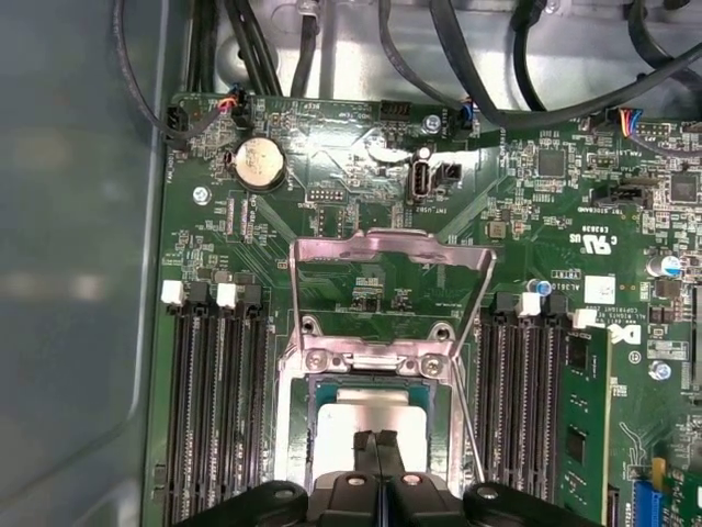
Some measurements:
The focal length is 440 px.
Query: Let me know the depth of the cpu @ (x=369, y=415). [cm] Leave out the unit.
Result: 17.0
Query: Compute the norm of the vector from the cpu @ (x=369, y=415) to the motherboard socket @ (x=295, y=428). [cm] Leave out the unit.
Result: 3.1
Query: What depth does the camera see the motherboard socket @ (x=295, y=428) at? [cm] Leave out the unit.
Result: 17.6
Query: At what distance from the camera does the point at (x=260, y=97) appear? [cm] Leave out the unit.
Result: 18.4
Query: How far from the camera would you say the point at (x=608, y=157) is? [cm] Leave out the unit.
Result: 18.5
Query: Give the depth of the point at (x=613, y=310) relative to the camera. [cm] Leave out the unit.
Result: 18.3
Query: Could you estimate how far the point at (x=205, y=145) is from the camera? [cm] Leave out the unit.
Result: 18.2
